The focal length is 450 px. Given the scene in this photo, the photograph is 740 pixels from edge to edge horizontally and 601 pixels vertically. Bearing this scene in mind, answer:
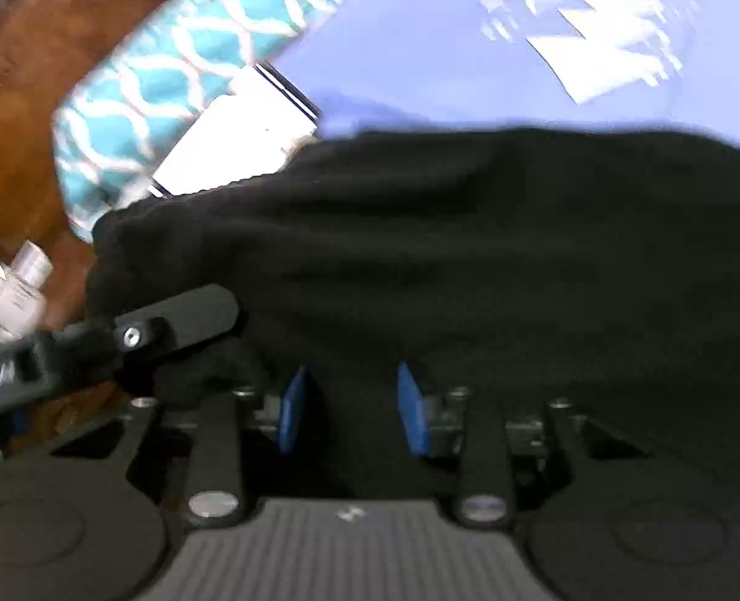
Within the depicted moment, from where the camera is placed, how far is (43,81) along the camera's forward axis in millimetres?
586

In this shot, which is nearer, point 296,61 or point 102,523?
point 102,523

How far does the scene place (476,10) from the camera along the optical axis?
0.346 m

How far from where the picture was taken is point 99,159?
473 mm

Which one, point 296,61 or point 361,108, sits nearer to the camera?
point 361,108

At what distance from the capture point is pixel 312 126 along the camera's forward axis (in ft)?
1.222

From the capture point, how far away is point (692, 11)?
0.211 metres

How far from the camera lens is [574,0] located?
0.920ft

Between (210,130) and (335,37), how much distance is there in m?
0.234

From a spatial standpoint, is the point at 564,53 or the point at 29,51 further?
the point at 29,51

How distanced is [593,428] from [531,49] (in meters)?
0.288

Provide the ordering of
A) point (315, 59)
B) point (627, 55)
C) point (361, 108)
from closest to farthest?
1. point (627, 55)
2. point (361, 108)
3. point (315, 59)

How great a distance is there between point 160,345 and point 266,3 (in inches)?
24.03

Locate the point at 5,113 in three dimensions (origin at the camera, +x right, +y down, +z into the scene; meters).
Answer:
(-0.638, -0.315, 0.563)

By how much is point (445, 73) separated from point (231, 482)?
12.87 inches

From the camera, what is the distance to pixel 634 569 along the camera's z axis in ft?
0.141

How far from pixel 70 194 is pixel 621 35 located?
0.608 metres

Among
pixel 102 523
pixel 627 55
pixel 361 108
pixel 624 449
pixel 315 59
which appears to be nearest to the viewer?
pixel 102 523

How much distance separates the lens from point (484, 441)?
2.99 inches

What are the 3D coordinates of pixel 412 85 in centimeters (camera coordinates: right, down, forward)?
(3.4, -16.6, 32.6)

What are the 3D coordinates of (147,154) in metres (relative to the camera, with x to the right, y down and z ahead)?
(-0.270, -0.175, 0.490)

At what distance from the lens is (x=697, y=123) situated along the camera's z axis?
0.181 metres

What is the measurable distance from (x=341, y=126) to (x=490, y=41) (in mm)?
140
